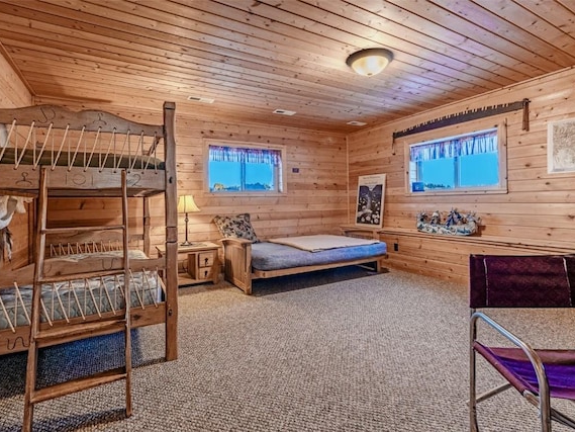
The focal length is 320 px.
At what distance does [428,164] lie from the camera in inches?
199

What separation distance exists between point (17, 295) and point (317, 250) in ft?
10.1

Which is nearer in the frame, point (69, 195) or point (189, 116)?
point (69, 195)

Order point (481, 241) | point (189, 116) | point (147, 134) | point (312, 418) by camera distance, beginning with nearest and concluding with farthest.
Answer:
point (312, 418)
point (147, 134)
point (481, 241)
point (189, 116)

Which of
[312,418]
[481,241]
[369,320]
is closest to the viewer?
[312,418]

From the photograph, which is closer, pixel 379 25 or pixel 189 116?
pixel 379 25

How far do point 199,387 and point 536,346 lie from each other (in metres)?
2.45

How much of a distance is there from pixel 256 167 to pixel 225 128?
2.65ft

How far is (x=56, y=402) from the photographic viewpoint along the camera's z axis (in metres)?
1.82

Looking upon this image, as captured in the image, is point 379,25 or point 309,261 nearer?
point 379,25

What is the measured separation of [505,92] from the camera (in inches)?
155

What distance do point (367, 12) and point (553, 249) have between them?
303 cm

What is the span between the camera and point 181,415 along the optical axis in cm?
170

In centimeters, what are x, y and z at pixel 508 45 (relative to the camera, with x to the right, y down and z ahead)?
(194, -150, 283)

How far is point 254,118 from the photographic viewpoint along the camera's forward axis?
5.14 m

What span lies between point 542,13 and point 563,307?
2.16 metres

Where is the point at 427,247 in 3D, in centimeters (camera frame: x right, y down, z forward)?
(200, 45, 460)

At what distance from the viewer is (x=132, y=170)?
84.1 inches

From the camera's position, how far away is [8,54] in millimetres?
2825

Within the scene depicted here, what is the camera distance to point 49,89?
3.73 metres

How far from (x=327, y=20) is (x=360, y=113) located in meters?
2.68

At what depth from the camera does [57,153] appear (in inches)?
76.8

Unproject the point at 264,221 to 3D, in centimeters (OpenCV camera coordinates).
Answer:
(-39, 9, 551)
